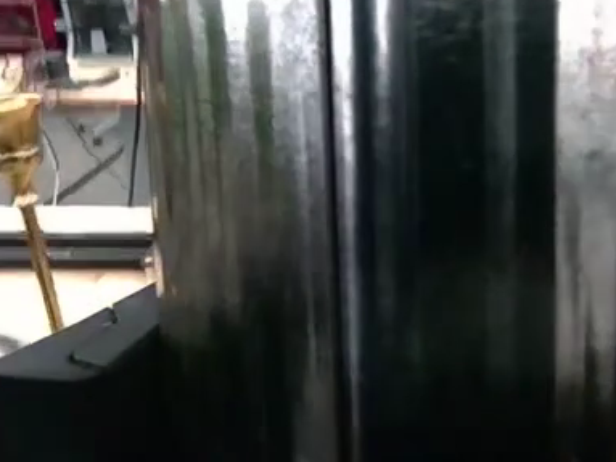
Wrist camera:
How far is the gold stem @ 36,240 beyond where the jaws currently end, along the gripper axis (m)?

0.12 m ahead.

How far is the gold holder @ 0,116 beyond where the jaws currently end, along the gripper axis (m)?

0.11 m ahead.

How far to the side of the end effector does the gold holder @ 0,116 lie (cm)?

17 cm left, approximately.

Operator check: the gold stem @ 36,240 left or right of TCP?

Left, I think.

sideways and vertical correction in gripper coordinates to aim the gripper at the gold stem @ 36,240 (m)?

Move the gripper 0.17 m left and 0.05 m down.

